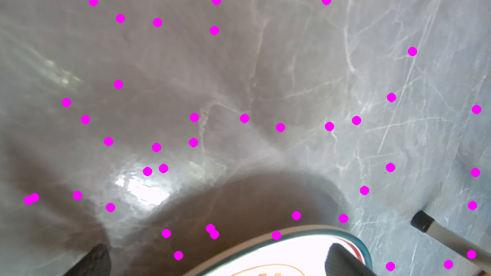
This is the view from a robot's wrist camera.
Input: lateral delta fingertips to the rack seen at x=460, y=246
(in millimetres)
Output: right by 192
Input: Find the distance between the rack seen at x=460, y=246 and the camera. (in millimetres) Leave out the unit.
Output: 177
